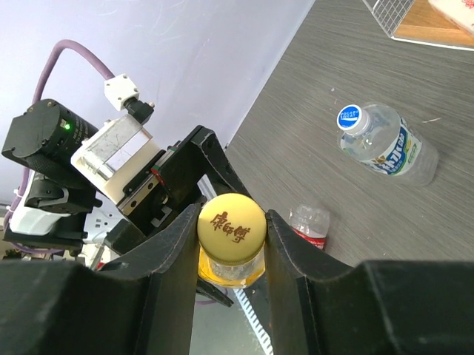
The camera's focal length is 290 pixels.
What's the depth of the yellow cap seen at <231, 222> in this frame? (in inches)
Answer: It's 4.7 in away.
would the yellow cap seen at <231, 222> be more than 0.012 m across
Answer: Yes
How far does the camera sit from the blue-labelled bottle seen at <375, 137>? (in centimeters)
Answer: 32.1 cm or so.
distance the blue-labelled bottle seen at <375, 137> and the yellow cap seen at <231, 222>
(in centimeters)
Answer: About 26.3 cm apart.
